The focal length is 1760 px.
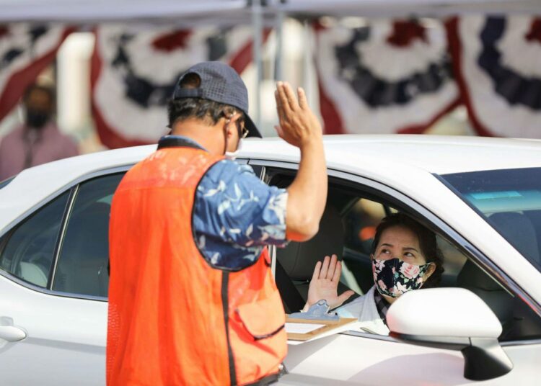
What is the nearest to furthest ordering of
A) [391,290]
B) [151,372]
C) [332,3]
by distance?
[151,372]
[391,290]
[332,3]

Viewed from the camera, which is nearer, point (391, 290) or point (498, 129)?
point (391, 290)

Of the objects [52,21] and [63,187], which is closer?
[63,187]

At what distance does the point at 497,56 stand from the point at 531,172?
8874mm

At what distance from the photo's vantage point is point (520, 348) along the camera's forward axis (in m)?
4.53

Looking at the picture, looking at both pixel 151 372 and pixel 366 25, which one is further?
pixel 366 25

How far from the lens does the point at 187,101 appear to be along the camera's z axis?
4.33m

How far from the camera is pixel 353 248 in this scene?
28.3 feet

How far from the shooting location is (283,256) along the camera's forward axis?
6.46 m

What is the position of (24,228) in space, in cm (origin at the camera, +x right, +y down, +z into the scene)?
(-91, 13, 650)

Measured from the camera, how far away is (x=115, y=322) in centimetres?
448

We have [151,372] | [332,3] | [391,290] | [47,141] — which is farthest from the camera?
[47,141]

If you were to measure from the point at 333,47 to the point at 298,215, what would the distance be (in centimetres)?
1110

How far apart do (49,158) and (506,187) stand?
11.1m

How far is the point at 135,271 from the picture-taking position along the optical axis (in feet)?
14.1

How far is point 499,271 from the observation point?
4633mm

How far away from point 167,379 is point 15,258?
7.87ft

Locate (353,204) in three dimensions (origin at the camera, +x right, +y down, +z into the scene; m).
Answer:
(0.39, 0.05, 8.31)

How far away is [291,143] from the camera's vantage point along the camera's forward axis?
4.32 meters

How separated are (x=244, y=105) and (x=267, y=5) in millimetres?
9627

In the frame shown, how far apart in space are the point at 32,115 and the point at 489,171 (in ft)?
37.8

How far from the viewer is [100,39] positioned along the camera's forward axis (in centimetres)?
1577

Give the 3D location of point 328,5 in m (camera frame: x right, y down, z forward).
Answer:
(0.45, -1.46, 13.66)
